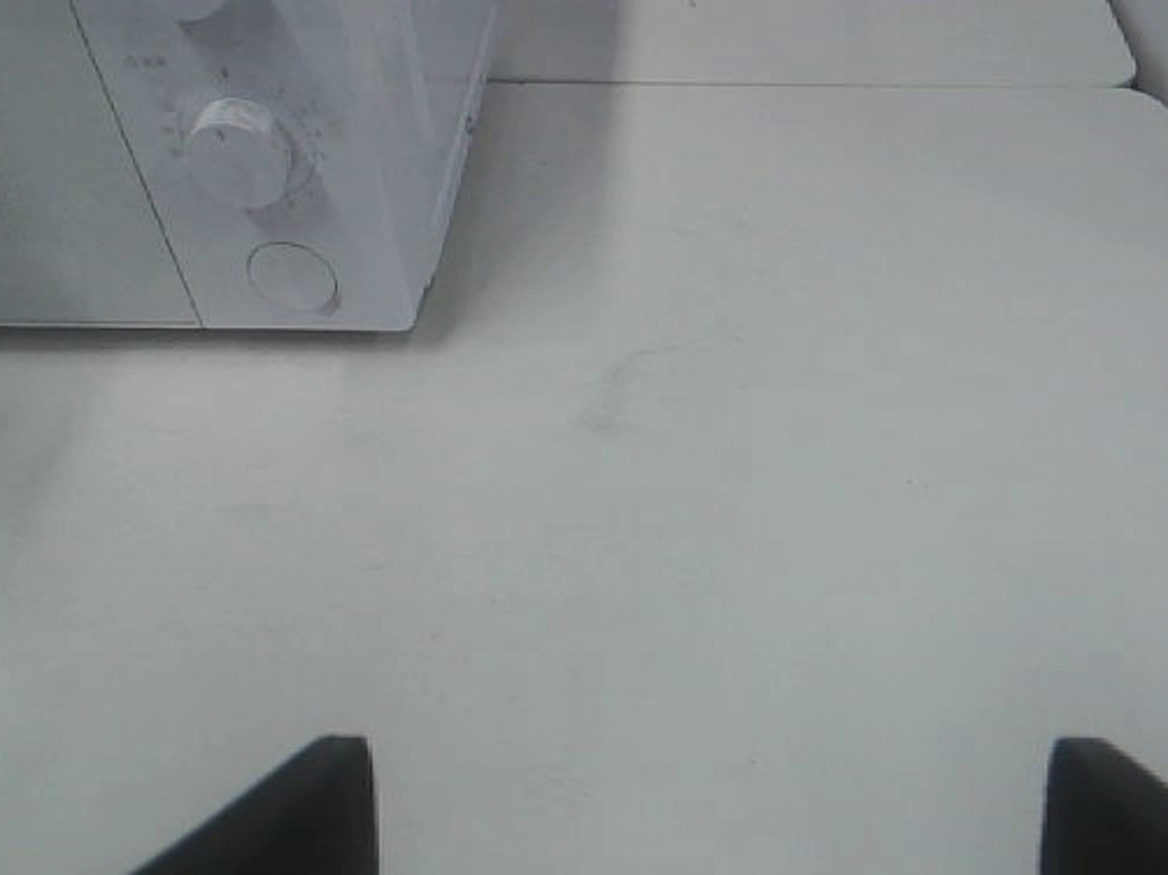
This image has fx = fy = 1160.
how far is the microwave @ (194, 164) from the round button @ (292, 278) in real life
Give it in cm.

Approximately 7 centimeters.

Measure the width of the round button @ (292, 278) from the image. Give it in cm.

Approximately 4 centimeters.

